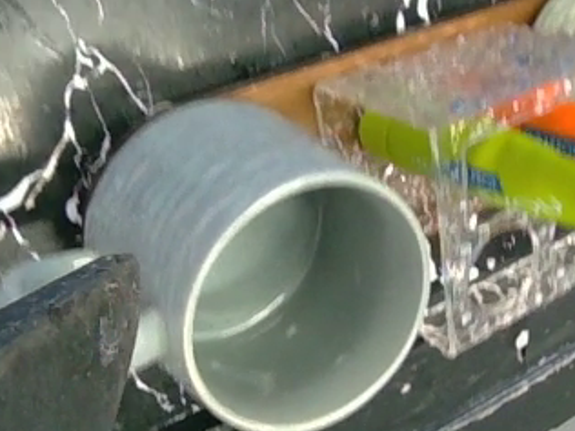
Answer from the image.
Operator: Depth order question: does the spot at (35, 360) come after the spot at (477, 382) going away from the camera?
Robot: no
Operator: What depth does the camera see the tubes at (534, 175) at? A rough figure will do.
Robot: 25 cm
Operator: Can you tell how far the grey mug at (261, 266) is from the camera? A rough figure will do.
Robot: 33 cm
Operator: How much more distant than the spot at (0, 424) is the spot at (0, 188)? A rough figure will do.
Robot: 21 cm
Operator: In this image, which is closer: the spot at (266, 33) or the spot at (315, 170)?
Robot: the spot at (315, 170)
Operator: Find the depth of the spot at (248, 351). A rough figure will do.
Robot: 31 cm
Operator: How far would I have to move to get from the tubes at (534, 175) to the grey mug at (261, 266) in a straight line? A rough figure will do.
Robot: 13 cm
